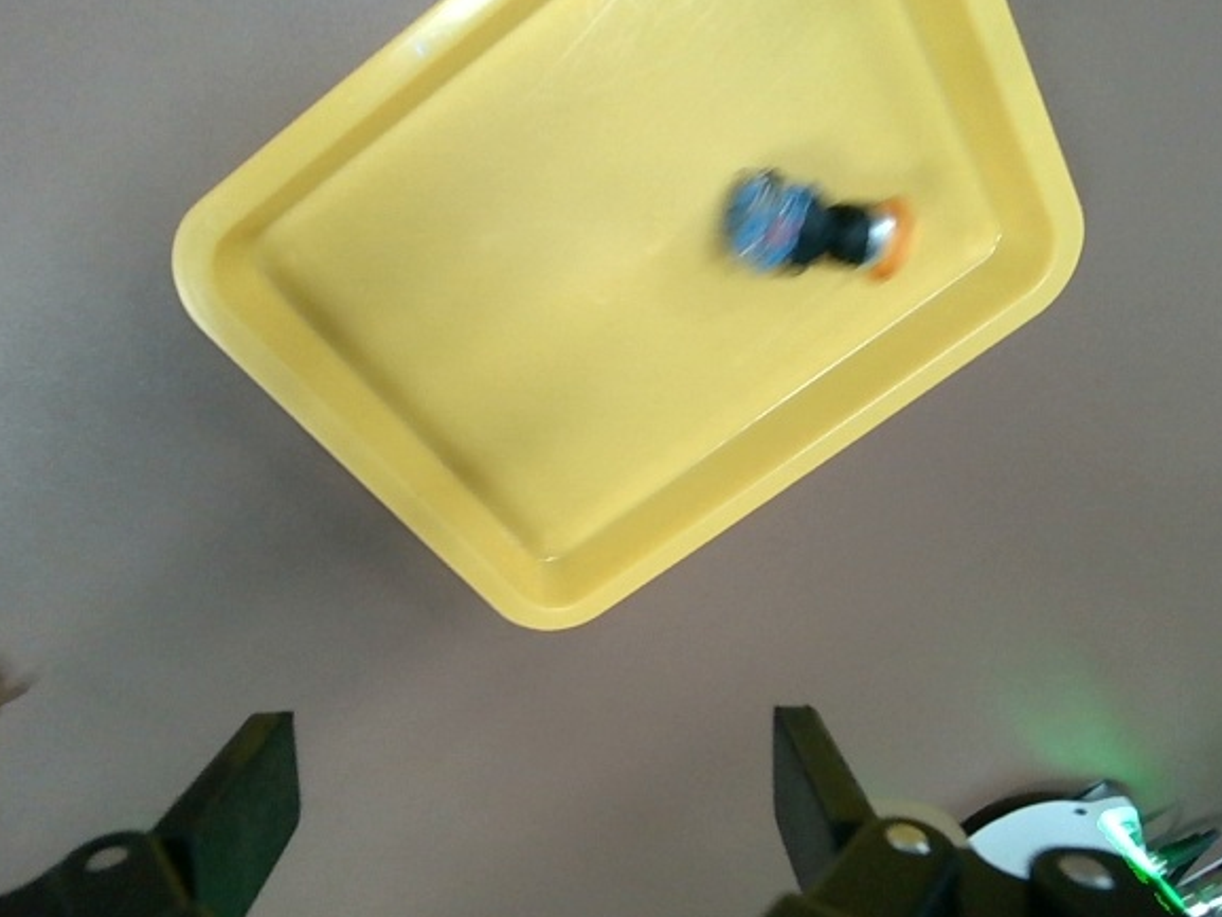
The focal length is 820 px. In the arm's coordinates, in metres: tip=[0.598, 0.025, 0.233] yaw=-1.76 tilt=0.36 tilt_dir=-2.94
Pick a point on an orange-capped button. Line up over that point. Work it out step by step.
Orange-capped button: pixel (807, 231)
Going straight down, the gripper lands at: (487, 334)
Gap right in the image ~ 0.142 m
Gap up in the image ~ 0.044 m
Image right, in the arm's axes = (cos(yaw), sin(yaw)) = (cos(-1.76), sin(-1.76)) = (-0.188, -0.982)
Image up, in the arm's axes = (-sin(yaw), cos(yaw)) = (0.982, -0.188)
Move = gap right * image right + gap up * image up = 0.142 * (-0.188, -0.982) + 0.044 * (0.982, -0.188) = (0.017, -0.148) m
Goal = tip + move = (0.598, 0.025) + (0.017, -0.148) = (0.615, -0.123) m
Distance to move = sqrt(0.017**2 + (-0.148)**2) = 0.149 m
Already lined up (within 0.02 m)? 0.149 >= 0.02, so no
